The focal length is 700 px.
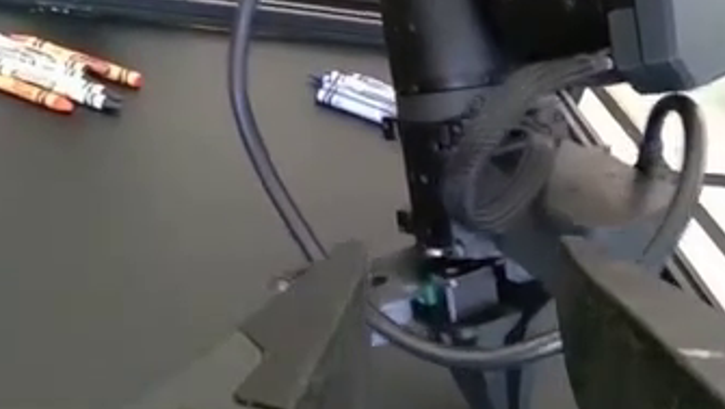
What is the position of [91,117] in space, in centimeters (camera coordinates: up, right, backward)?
(5.3, -16.3, -43.1)

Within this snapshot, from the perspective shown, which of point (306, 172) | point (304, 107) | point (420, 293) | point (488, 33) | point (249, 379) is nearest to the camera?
point (249, 379)

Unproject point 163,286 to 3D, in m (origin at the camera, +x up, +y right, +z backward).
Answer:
(-0.039, -0.095, -0.346)

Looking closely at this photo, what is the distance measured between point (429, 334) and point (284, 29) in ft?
1.103

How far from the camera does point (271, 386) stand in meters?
0.067

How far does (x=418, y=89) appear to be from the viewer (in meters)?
0.266

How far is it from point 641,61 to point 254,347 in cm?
17.3

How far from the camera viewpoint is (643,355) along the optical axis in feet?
0.240

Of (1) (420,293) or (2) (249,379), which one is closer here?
(2) (249,379)

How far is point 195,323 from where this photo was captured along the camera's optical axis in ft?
1.095

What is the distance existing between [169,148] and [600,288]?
371mm

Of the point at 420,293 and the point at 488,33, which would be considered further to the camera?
the point at 420,293

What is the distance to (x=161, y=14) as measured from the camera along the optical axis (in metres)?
0.528

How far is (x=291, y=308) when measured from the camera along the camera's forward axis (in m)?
0.084

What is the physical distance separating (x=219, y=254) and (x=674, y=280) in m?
0.253

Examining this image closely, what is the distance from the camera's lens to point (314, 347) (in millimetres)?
74

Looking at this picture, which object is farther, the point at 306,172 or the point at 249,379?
the point at 306,172

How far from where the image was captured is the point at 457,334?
10.98 inches

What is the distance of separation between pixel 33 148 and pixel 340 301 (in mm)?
364

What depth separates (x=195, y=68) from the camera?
1.627 feet

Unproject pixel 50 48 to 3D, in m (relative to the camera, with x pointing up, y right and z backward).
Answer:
(0.101, -0.201, -0.457)

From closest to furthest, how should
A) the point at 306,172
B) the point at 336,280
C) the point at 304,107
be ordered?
the point at 336,280, the point at 306,172, the point at 304,107

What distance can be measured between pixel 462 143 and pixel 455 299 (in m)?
0.061
